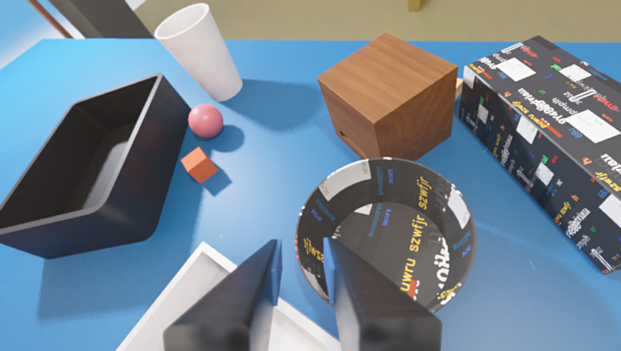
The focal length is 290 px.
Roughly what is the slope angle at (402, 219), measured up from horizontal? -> Roughly 0 deg.
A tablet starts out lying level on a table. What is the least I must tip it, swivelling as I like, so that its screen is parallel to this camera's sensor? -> Roughly 40 deg.
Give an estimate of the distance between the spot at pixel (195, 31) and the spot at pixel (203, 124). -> Roughly 4.4 in.
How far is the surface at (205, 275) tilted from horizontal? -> Roughly 90 deg.
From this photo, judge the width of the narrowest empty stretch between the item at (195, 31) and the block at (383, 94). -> Roughly 7.3 in.
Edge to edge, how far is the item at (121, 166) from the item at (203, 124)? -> Roughly 1.2 in.
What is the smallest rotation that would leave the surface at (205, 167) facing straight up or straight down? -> Roughly 90 deg.
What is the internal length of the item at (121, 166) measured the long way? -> Roughly 8.2 in.
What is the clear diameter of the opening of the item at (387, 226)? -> Roughly 4.5 in.
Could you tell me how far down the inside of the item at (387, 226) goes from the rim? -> Roughly 1.9 in.
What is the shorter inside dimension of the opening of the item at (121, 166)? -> Roughly 5.9 in.
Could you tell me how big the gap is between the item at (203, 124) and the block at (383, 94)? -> Roughly 6.1 in.
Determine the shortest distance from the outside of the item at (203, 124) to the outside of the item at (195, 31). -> Roughly 1.6 in.
